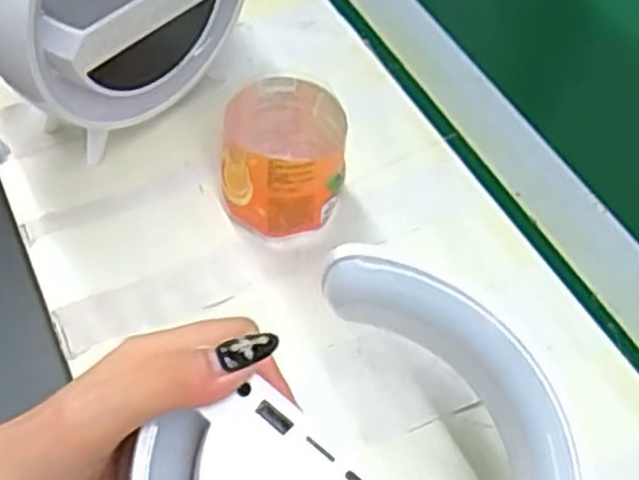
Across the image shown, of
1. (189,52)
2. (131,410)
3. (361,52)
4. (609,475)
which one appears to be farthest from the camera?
(361,52)

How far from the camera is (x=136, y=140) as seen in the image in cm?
46.3

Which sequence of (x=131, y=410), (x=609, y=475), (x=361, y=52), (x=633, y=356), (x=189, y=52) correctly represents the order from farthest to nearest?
(x=361, y=52), (x=189, y=52), (x=633, y=356), (x=609, y=475), (x=131, y=410)

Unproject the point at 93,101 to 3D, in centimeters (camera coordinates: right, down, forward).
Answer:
(-11.7, -7.2, 41.6)

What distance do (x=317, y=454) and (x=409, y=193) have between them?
21.4 cm

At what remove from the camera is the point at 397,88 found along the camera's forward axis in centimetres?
49.3

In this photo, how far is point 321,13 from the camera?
20.87 inches

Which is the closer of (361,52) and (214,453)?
(214,453)

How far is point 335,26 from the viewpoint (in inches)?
20.38

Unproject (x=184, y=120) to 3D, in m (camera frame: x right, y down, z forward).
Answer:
(-0.079, -0.069, 0.471)

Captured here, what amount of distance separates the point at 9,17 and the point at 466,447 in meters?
0.293

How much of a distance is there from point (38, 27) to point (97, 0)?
32mm

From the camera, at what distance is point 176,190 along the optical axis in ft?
1.450

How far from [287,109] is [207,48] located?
6.8 centimetres

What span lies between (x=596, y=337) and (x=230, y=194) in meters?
0.189

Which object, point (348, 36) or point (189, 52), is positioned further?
point (348, 36)

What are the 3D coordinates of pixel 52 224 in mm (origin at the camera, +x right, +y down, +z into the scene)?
(-140, -8, 419)

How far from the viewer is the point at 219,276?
406mm

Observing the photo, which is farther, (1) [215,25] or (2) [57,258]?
(1) [215,25]

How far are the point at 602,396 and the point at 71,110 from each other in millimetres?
291

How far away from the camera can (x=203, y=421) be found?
26.8 centimetres

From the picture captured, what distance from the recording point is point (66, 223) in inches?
16.59

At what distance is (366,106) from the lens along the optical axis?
48.3cm
